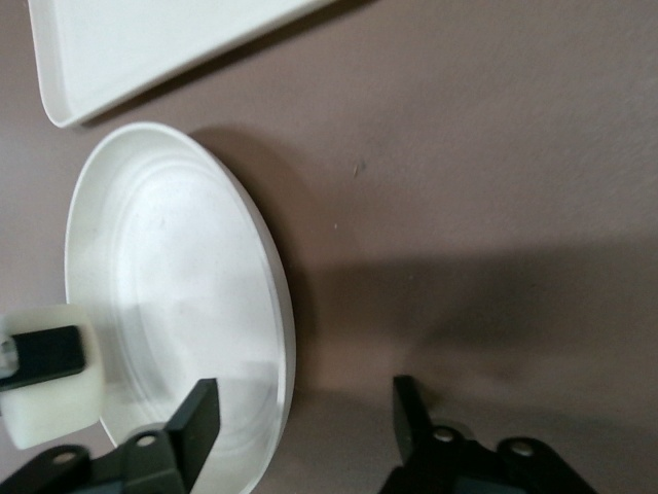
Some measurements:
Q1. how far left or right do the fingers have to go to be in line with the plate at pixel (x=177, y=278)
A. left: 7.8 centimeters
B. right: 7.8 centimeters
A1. A

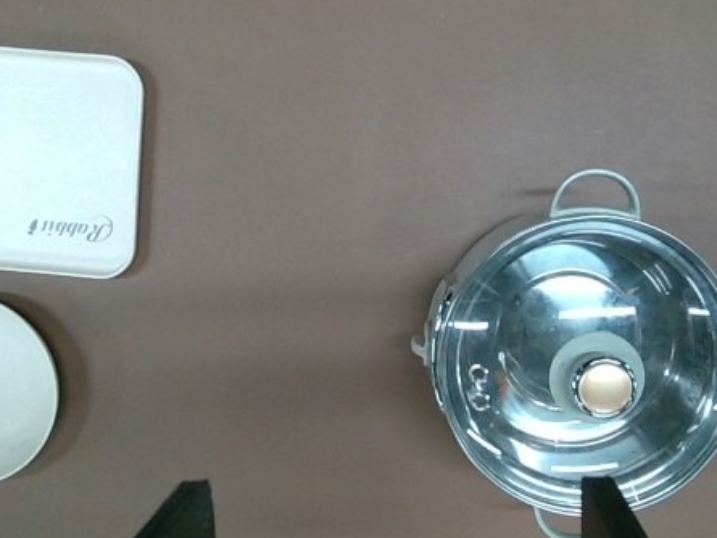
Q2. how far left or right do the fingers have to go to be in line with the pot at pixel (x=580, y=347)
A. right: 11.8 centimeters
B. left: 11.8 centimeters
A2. A

